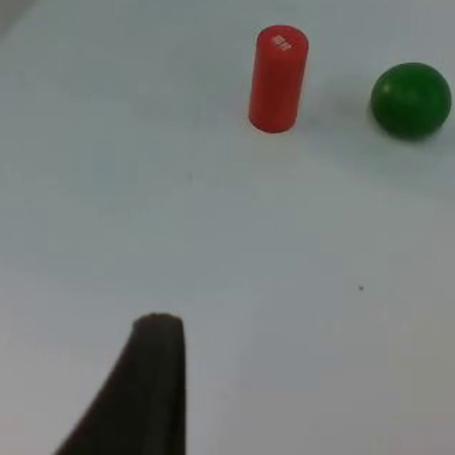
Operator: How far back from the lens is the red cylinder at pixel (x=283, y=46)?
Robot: About 18.6 in.
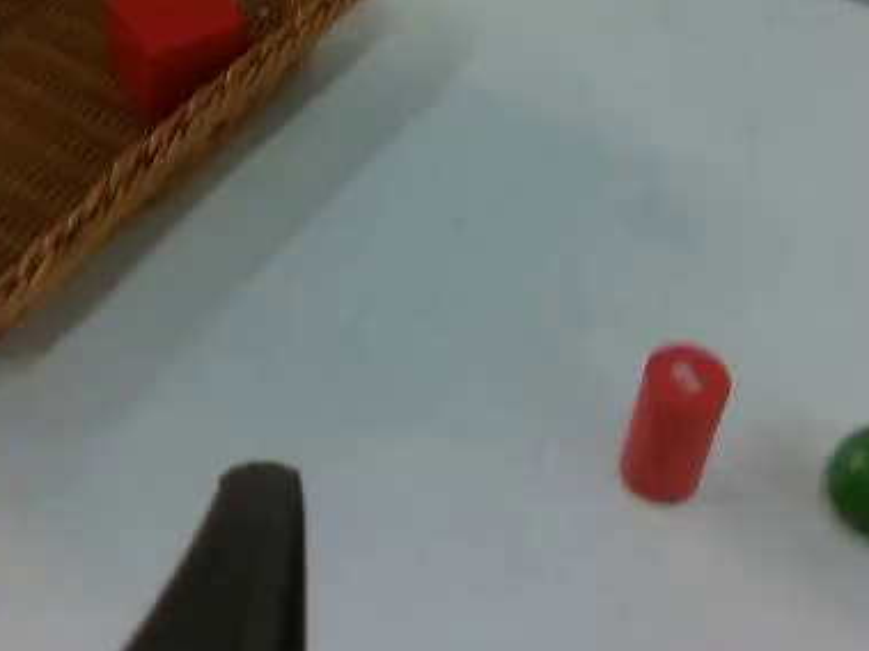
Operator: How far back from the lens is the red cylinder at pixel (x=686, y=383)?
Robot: About 18.8 in.
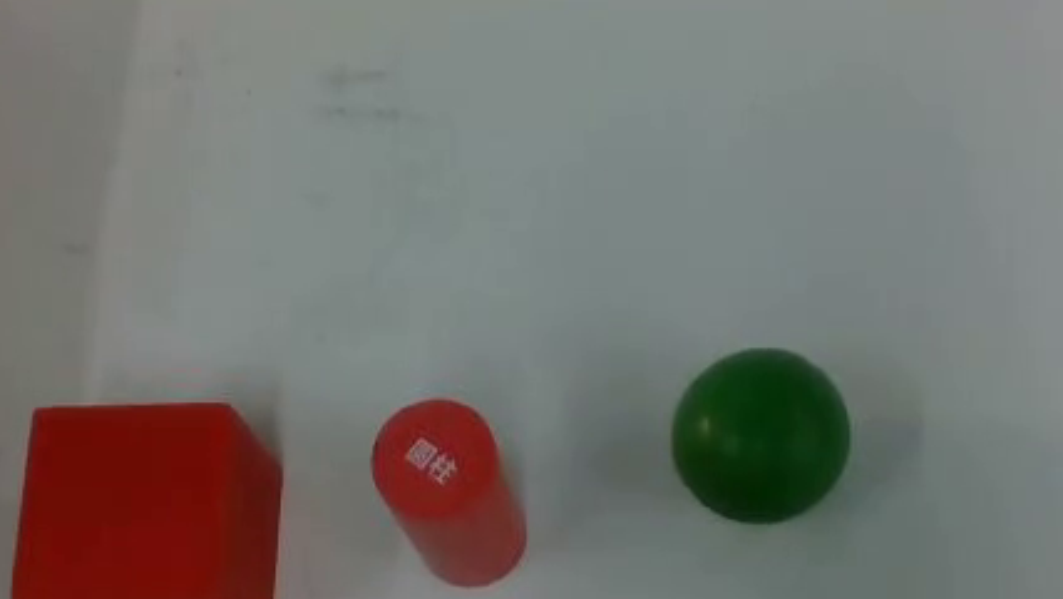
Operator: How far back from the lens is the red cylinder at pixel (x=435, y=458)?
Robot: About 13.5 in.
